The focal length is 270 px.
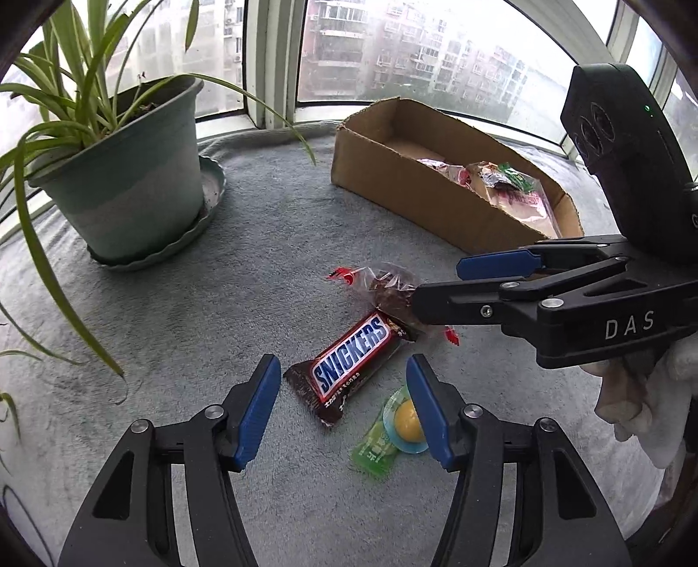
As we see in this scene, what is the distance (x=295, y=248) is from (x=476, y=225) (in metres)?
0.147

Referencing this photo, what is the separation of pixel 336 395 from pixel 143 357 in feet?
0.429

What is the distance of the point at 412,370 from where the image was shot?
10.8cm

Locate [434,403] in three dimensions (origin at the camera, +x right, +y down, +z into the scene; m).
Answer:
(0.030, 0.038, 0.080)

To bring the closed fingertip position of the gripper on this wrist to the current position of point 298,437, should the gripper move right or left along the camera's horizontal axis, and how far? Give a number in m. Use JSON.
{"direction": "left", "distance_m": 0.025}

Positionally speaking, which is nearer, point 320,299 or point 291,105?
point 320,299

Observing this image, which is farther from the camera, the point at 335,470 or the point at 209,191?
the point at 209,191

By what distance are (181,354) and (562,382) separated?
30.5cm

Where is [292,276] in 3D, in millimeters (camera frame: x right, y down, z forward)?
(-36, -9, 189)

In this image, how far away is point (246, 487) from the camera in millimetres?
112

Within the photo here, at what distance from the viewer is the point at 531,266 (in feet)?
0.445

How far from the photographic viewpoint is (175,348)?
0.148m

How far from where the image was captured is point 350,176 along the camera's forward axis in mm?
231

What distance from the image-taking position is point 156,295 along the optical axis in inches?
6.46

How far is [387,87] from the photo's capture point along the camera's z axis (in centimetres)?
32.6

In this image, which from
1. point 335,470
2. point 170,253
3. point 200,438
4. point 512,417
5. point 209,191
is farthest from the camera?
point 209,191

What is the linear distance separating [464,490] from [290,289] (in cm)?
16.0

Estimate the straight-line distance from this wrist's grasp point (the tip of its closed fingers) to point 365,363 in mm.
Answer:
20

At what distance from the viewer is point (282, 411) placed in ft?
0.461

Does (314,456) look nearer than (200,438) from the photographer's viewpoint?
No

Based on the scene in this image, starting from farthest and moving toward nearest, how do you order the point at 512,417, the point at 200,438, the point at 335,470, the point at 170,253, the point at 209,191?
the point at 209,191 → the point at 170,253 → the point at 512,417 → the point at 335,470 → the point at 200,438

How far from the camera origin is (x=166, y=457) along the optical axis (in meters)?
0.058

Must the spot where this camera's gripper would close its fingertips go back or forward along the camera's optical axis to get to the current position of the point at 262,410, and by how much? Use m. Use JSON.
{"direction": "back", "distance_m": 0.043}

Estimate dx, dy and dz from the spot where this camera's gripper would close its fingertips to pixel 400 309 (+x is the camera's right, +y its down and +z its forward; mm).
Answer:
(34, -23, 25)

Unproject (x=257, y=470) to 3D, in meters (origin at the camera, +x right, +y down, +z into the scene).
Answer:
(-0.048, 0.101, 0.120)

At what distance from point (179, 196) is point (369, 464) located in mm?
216

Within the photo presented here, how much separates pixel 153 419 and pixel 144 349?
0.049m
